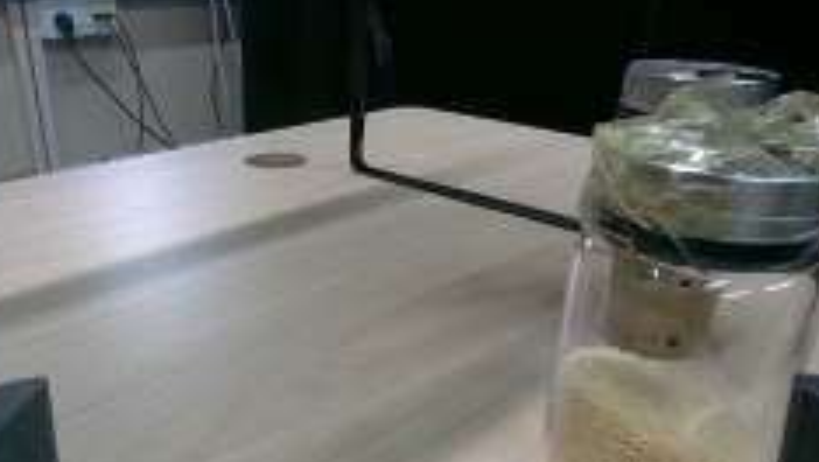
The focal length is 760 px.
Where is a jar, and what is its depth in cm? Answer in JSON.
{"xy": [694, 292], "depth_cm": 16.5}
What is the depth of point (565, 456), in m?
0.204
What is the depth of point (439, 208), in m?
0.479
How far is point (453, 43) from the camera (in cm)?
134.0
